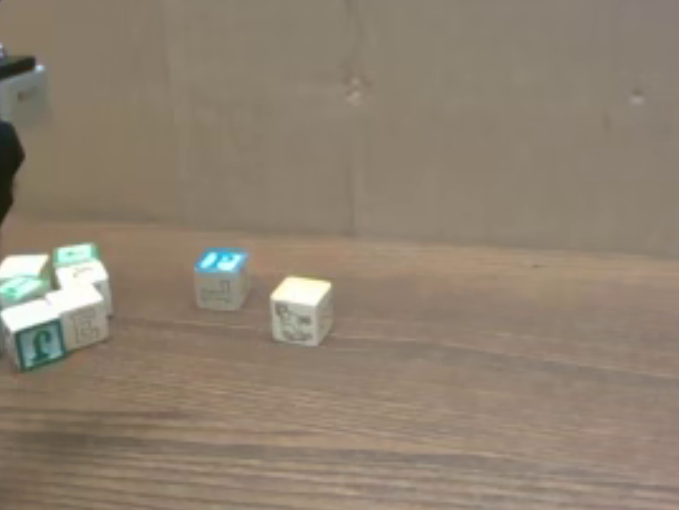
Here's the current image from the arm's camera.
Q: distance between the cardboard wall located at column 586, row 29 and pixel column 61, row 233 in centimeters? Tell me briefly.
My estimate is 43.6 centimeters.
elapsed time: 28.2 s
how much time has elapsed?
28.2 seconds
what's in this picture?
a few small toy blocks with letters and pictures on them sit on a brown wood-grain surface in front of a plain tan backdrop.
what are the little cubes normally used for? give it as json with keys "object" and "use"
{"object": "toy blocks", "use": "stacking and learning letters through play"}
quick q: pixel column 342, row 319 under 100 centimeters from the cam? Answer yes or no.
Yes.
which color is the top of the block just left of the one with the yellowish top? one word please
blue
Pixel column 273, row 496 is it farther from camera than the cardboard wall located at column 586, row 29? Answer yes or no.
No.
